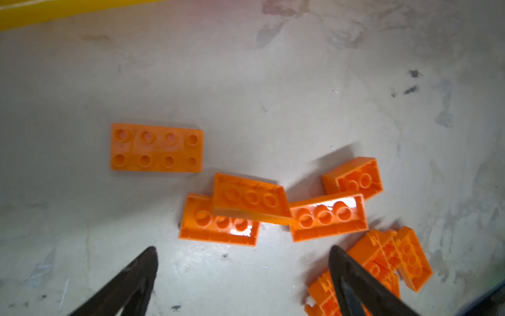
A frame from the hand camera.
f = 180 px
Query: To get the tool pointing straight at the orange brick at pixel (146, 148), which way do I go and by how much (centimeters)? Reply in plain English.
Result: Before approaching the orange brick at pixel (146, 148), the arm must first move 6.9 cm to the left and 3.2 cm up.
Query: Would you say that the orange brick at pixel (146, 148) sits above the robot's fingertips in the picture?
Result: Yes.
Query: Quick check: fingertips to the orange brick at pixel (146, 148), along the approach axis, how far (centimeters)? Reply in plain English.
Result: Along where the gripper points, the separation between its tips and the orange brick at pixel (146, 148) is 5.6 cm.
